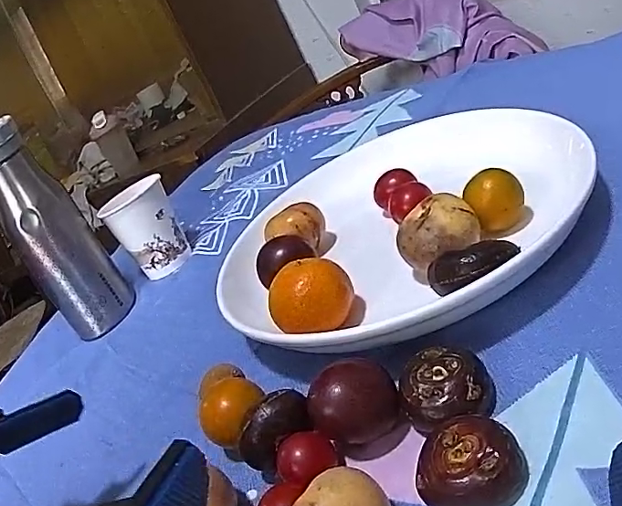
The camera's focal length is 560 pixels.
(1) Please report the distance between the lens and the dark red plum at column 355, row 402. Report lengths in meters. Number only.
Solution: 0.233
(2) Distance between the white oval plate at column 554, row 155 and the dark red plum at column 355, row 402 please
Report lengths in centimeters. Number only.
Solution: 21.8
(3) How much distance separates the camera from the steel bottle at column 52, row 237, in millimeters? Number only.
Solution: 468
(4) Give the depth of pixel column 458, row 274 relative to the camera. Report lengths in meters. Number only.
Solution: 0.256
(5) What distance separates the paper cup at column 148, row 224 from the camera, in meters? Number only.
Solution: 0.514
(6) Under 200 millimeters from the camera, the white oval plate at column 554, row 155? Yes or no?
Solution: no
